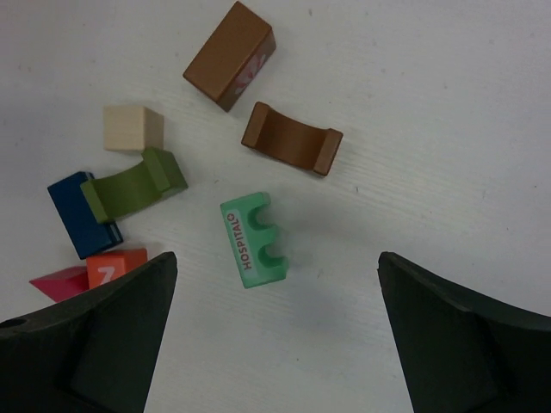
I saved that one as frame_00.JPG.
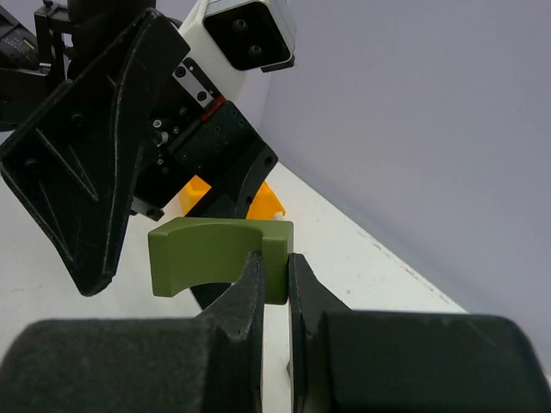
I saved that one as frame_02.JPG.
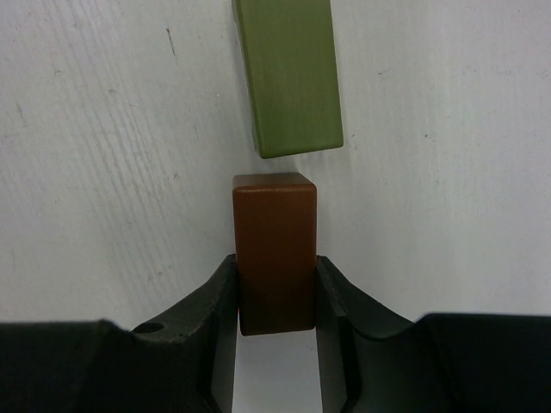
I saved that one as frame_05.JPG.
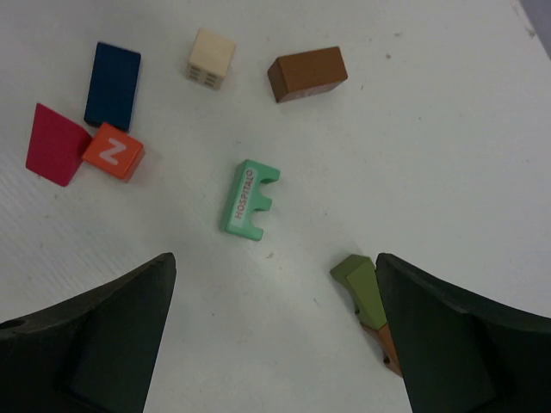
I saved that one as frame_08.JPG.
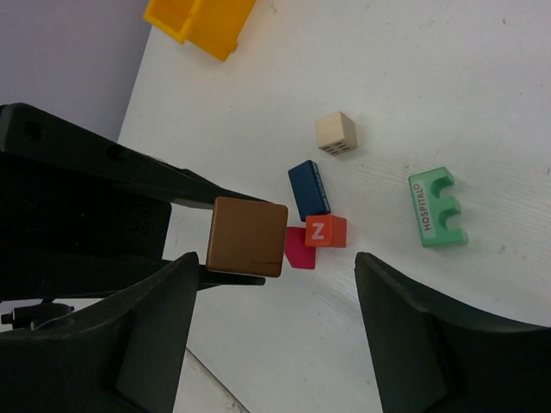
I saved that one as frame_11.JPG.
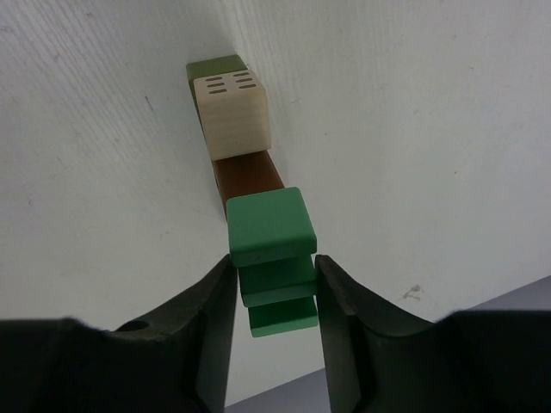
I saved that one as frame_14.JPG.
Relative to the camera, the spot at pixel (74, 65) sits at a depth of 165 mm.
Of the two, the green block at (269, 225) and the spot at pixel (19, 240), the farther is the spot at pixel (19, 240).
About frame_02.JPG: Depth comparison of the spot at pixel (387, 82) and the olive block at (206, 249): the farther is the spot at pixel (387, 82).
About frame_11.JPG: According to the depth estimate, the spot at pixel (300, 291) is 351 mm from the camera.
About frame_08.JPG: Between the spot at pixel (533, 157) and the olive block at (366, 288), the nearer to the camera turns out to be the olive block at (366, 288).
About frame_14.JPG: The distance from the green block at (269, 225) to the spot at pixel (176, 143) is 109 mm.
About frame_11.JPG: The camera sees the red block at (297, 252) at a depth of 335 mm.
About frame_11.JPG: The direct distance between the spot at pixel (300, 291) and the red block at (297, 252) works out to 45 mm.
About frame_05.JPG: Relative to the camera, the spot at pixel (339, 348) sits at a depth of 81 mm.
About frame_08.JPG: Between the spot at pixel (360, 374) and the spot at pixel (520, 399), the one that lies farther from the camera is the spot at pixel (360, 374).
